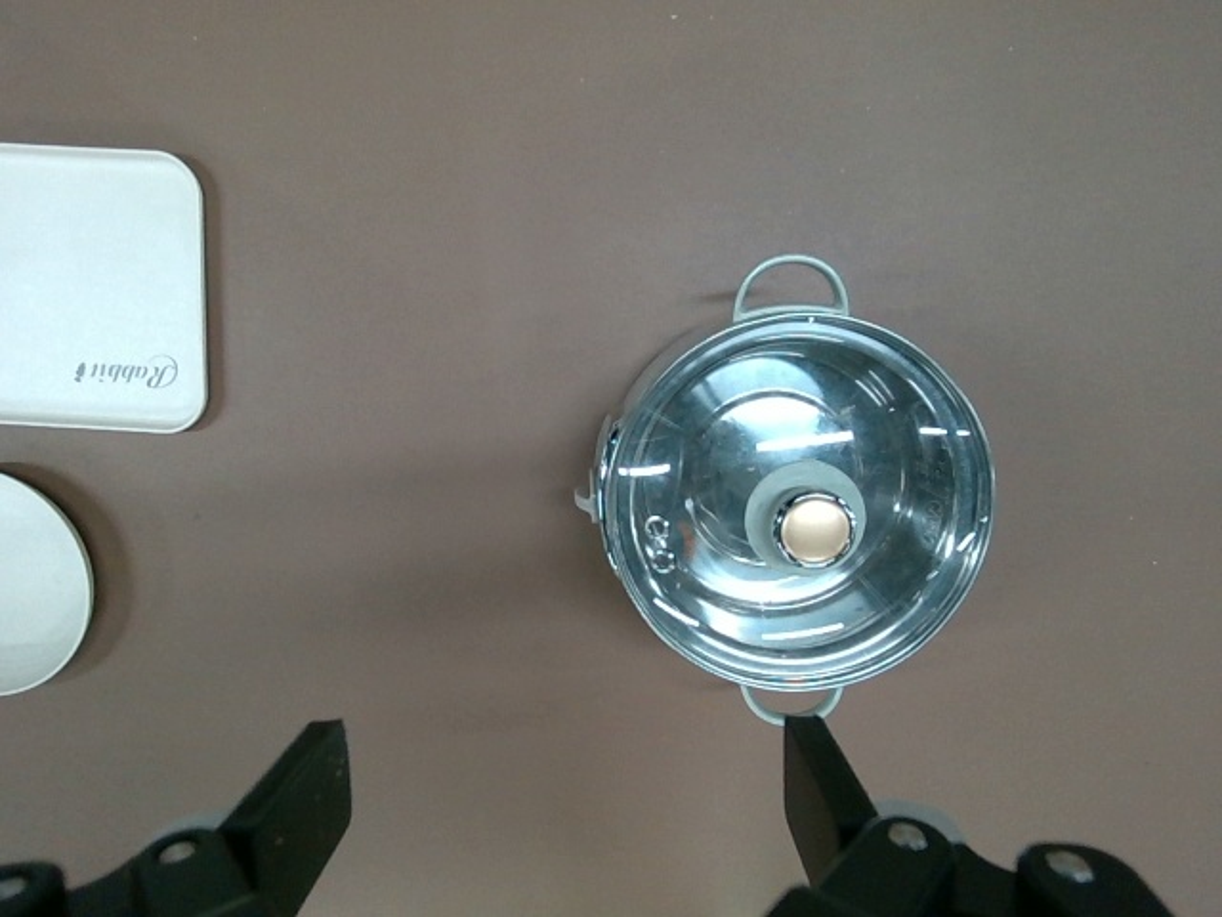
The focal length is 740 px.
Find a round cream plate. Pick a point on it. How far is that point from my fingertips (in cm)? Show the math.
Where the fingertips would meet: pixel (567, 730), depth ≈ 16.4 cm
Round cream plate: pixel (31, 585), depth ≈ 63.1 cm
Forward = object depth - fingertip depth = 63.1 - 16.4 = 46.7 cm
Right of the fingertips ≈ -49.3 cm
Down from the fingertips ≈ 4.7 cm
Distance = √(forward² + right² + down²) = √(46.7² + (-49.3)² + 4.7²) = 68.1 cm
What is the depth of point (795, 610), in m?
0.546
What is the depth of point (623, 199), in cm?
56.5
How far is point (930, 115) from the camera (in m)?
0.545
